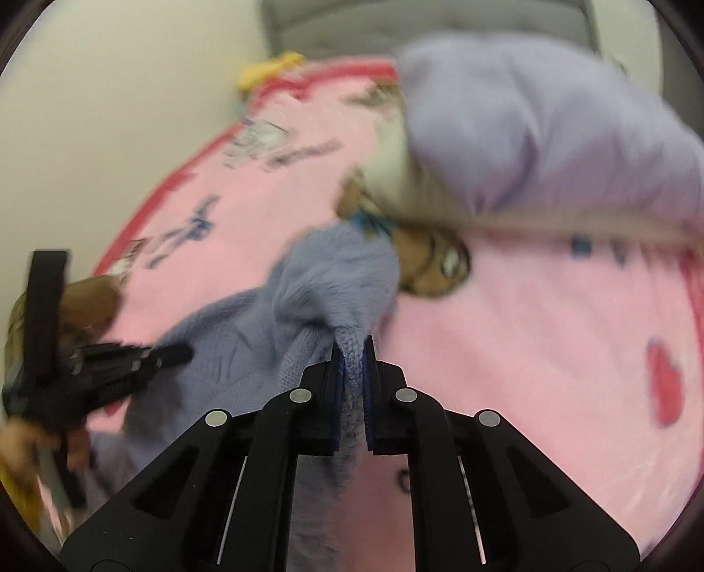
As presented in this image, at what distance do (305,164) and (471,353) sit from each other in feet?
1.338

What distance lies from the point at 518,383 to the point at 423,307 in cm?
10.4

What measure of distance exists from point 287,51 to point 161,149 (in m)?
0.862

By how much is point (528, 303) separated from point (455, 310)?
6.8 cm

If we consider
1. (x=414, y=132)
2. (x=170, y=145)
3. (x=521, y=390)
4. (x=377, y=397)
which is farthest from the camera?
(x=170, y=145)

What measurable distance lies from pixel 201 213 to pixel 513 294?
513mm

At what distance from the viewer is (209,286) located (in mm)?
316

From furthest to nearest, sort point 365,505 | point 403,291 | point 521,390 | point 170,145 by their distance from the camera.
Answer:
point 170,145, point 403,291, point 521,390, point 365,505

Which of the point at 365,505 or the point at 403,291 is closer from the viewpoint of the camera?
the point at 365,505

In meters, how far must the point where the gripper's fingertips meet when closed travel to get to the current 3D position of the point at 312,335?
0.028

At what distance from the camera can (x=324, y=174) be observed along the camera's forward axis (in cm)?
40.7

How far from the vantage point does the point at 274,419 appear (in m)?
0.064

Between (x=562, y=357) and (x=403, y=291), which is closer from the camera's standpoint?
(x=562, y=357)

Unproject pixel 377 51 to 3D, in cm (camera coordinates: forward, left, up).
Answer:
(86.9, -12.5, 98.9)

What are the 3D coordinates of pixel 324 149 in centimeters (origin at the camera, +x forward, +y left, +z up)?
(47.2, 4.6, 24.4)

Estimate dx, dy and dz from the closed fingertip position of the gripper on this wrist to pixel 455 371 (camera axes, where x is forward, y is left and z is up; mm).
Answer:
(54, -79, -34)

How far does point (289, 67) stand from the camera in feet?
2.886

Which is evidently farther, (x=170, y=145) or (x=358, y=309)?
(x=170, y=145)

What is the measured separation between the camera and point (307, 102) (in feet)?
2.477

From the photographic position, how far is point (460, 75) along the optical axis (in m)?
0.182

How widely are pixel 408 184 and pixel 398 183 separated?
0.43 inches

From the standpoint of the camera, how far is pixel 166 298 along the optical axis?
1.080 ft

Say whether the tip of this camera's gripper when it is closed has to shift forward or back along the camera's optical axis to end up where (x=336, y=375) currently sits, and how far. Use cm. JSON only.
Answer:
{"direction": "back", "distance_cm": 4.0}

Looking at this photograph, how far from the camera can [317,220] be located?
335 mm

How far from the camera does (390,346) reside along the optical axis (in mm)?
213

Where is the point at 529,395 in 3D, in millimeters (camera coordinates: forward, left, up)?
(152, -133, -86)

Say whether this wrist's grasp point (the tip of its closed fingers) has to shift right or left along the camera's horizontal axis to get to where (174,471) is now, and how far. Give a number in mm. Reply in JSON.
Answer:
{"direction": "left", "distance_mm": 44}
